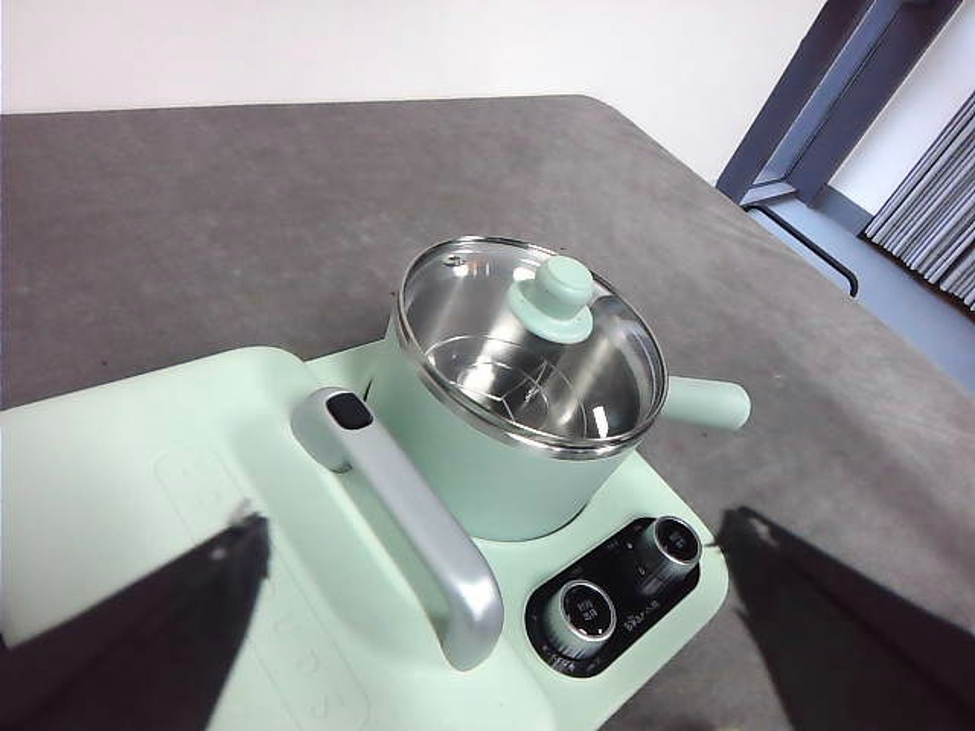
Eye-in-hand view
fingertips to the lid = 256 millimeters
